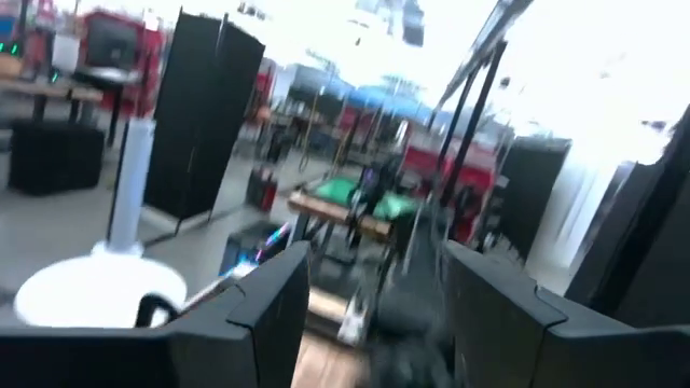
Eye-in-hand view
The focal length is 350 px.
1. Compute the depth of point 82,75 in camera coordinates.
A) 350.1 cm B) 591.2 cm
A
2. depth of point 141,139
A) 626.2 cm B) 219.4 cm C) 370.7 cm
B
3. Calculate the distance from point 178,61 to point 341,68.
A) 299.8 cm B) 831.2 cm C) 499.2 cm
A
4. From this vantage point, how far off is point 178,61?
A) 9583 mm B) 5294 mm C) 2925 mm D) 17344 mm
C
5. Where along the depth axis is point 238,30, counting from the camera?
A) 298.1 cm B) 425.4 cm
A
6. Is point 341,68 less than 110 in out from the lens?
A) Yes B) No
B
